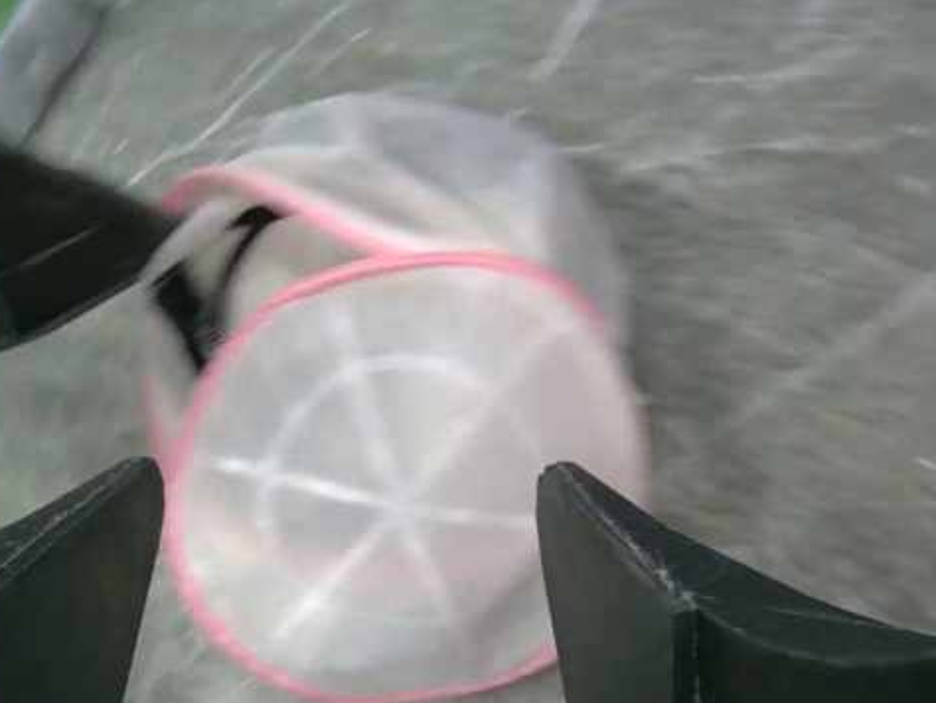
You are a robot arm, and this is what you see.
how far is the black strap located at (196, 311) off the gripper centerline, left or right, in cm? left by 6.3 cm
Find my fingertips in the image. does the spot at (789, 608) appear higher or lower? lower
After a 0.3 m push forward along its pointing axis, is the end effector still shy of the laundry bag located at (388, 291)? no
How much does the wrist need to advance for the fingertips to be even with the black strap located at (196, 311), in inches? 5.4 in
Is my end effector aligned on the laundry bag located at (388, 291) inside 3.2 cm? no
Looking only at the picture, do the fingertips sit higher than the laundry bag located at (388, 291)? no
